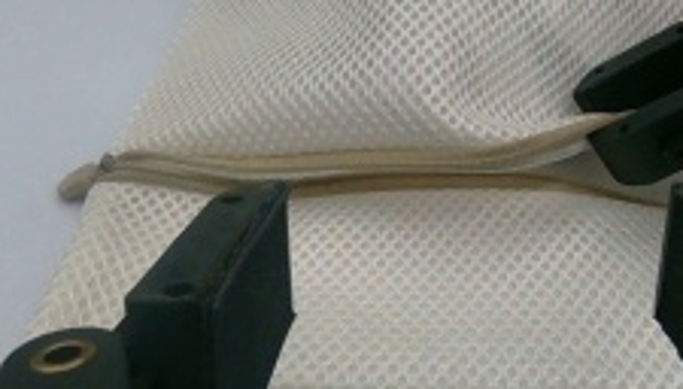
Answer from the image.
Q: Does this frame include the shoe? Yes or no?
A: No.
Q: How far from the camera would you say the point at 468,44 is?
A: 0.198 metres.
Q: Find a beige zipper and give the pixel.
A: 377,162
